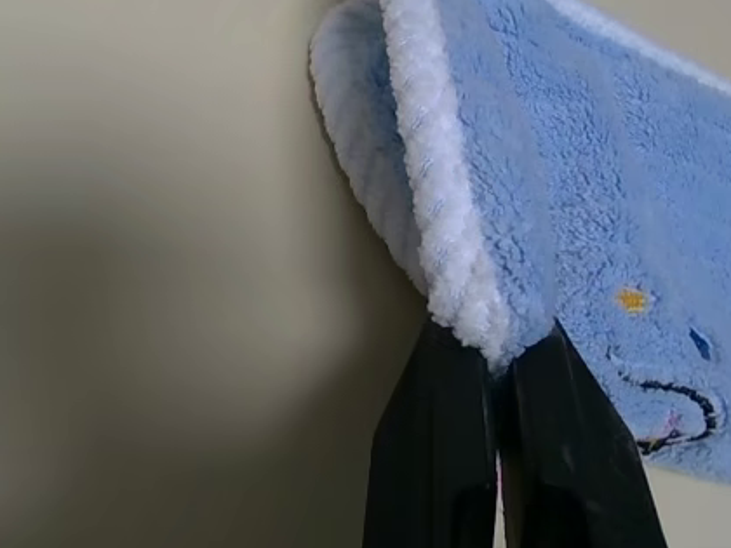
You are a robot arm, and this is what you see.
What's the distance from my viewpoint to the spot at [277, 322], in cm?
12.1 centimeters
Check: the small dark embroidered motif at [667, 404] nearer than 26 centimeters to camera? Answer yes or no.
yes
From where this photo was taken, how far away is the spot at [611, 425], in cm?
8.0 centimeters
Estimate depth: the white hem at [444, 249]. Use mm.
94 millimeters
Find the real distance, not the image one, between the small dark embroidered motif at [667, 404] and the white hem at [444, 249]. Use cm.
6.5 centimeters
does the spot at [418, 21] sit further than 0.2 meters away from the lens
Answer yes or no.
no
